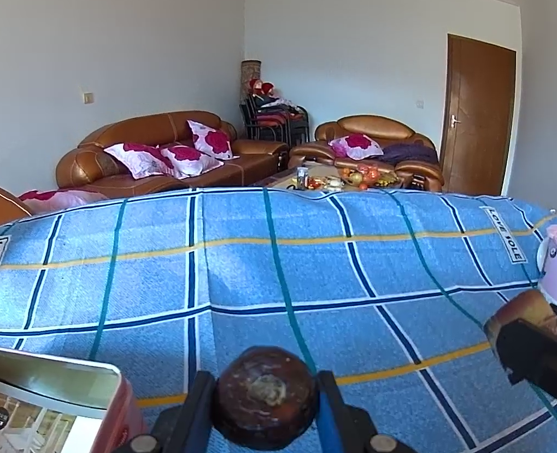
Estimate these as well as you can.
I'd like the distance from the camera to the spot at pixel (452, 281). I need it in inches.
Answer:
Around 12.1 in.
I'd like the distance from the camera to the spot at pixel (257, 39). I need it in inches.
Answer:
Around 159.5 in.
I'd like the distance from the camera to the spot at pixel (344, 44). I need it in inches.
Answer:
Around 146.3 in.
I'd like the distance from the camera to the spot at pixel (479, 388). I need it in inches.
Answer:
Around 7.0 in.
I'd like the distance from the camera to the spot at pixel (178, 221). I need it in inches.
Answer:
Around 12.7 in.
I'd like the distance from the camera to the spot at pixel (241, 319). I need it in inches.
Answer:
Around 9.5 in.
